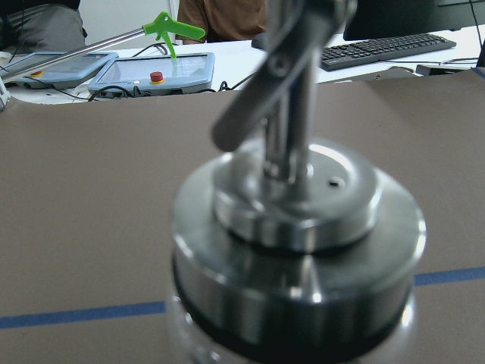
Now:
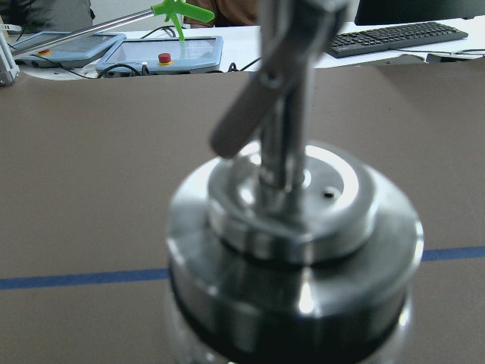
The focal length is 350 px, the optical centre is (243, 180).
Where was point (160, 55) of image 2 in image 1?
[151, 74]
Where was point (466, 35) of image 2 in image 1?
[454, 44]
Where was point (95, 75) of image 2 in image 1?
[87, 95]
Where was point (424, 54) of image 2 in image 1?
[414, 66]
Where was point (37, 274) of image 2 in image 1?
[27, 311]
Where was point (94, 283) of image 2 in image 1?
[84, 320]
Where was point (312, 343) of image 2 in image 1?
moved
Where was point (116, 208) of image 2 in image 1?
[107, 239]
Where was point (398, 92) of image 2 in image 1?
[388, 108]
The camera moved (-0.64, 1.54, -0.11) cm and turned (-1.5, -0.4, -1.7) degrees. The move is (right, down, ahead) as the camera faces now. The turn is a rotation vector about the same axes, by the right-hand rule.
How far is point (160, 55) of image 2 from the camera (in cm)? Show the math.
Same point in image 1: (151, 74)
Lens distortion: small
Without the rotation = (151, 74) rotated by (1.5, 0.4, 1.7) degrees = (156, 61)
Parallax in y = 61 - 55 = 6 px, too small to triangulate
Depth ~ 80.3 cm
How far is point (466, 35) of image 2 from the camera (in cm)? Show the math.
Same point in image 1: (454, 44)
Lens distortion: small
Without the rotation = (454, 44) rotated by (1.5, 0.4, 1.7) degrees = (464, 39)
Parallax in y = 39 - 35 = 4 px, too small to triangulate
Depth ~ 101.9 cm
